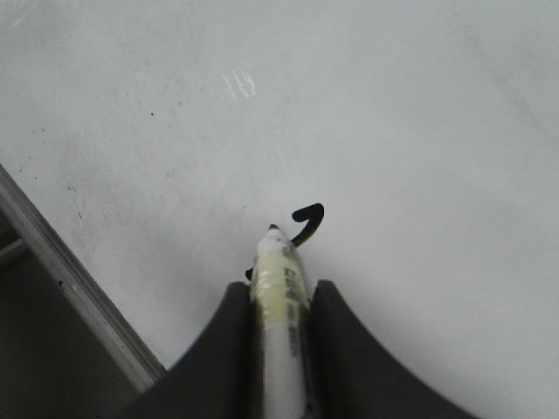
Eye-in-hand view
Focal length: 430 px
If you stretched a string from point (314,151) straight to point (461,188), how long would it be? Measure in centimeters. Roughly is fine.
6

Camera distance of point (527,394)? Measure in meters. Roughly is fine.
0.14

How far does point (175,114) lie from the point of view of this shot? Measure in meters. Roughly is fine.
0.21

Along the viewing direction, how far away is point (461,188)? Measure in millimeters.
149

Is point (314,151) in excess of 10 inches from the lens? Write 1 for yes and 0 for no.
0

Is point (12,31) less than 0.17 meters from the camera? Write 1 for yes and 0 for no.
0

